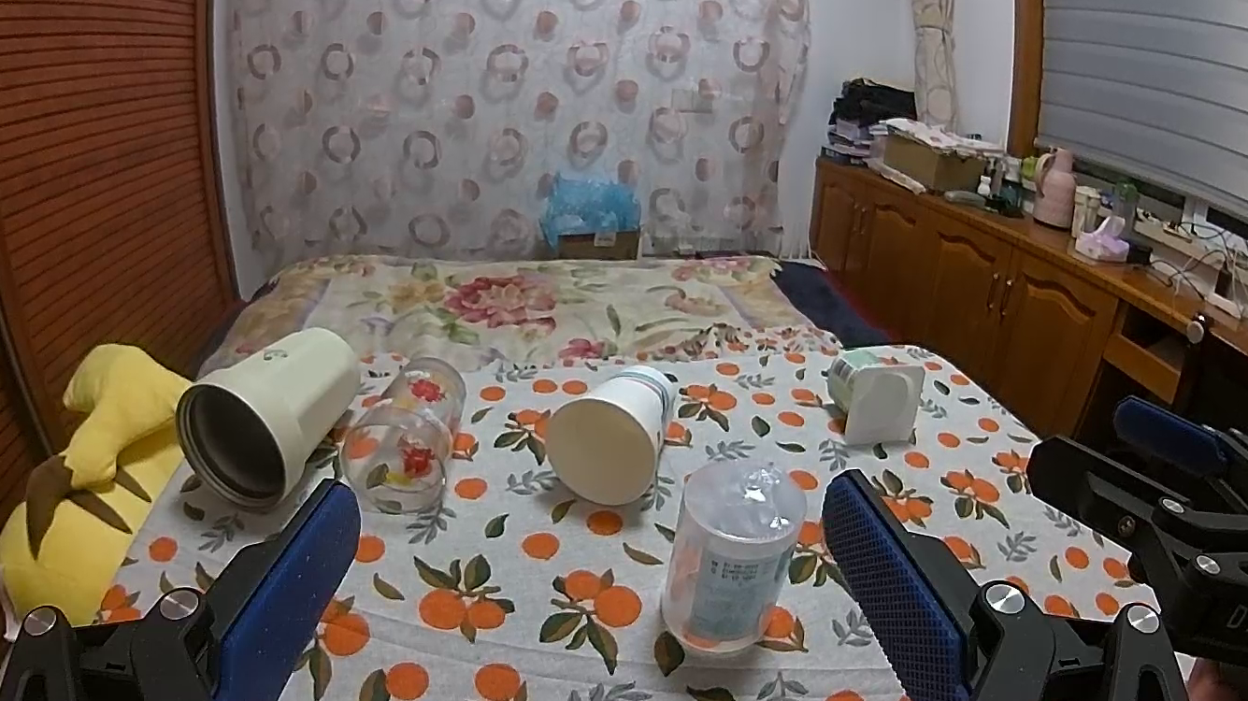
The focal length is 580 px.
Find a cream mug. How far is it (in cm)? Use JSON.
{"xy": [268, 417], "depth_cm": 28.9}
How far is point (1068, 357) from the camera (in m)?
1.074
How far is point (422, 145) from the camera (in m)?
2.064
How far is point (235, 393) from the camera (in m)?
0.281
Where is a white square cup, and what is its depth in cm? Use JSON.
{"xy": [876, 393], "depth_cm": 38.7}
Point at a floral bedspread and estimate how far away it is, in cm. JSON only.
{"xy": [521, 305], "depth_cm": 133.0}
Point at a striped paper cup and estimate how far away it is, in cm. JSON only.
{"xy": [609, 436], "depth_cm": 32.8}
